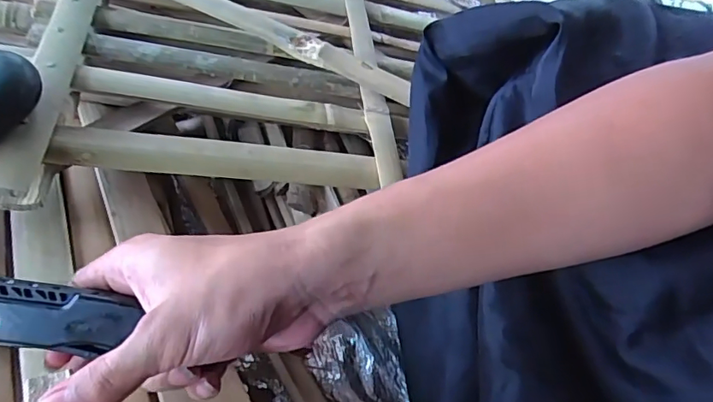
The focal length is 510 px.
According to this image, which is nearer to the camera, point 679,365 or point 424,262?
point 424,262

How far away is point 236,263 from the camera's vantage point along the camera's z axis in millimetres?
218

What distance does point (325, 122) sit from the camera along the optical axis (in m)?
0.43

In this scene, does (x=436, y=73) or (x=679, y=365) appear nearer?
(x=679, y=365)

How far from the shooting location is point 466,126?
16.16 inches

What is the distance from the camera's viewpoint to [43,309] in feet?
0.78

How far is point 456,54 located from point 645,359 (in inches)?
9.52

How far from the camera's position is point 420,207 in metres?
0.24

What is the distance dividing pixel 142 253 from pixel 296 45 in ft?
0.88

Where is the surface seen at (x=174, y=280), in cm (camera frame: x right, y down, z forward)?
(-7.8, 3.4, 22.2)

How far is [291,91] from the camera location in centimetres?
44.0

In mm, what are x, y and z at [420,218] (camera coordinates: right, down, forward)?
(29, 8, 236)

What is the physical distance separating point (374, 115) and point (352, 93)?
0.04 metres

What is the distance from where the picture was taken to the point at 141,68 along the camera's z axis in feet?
1.32

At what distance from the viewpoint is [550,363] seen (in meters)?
0.32

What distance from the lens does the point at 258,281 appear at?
0.22 meters

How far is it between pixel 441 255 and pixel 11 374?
0.754 feet

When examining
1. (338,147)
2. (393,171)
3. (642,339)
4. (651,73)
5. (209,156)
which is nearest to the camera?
(651,73)

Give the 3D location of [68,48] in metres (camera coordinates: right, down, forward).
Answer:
(-0.214, -0.114, 0.383)

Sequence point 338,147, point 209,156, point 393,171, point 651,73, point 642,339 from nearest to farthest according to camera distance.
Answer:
point 651,73 < point 642,339 < point 209,156 < point 393,171 < point 338,147

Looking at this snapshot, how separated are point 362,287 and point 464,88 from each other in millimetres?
237

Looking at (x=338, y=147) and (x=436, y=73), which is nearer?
(x=436, y=73)

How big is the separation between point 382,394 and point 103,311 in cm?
24.7
